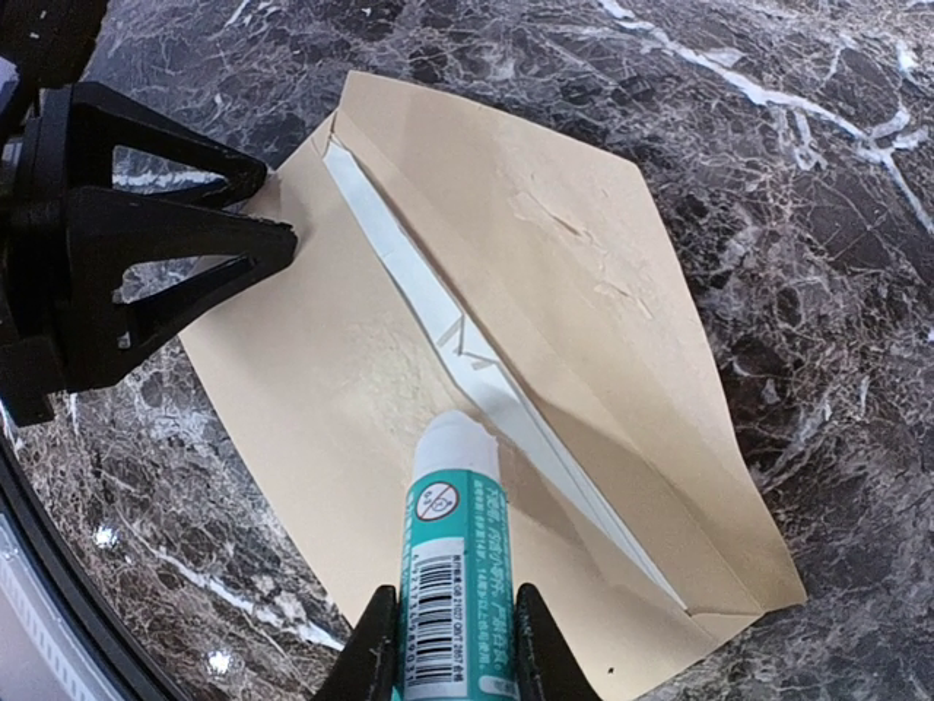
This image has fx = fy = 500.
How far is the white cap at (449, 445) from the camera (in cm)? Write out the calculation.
True span: about 1.8 cm
Edge pixels: (418, 445), (497, 446)
Span in the image = sqrt((497 - 418)^2 + (446 - 445)^2) = 79 px
Depth = focal length * true span / span in the image = 500 * 1.8 / 79 = 11.4 cm
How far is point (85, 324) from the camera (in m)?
0.111
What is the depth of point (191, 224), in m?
0.121
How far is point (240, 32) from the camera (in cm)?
19.9
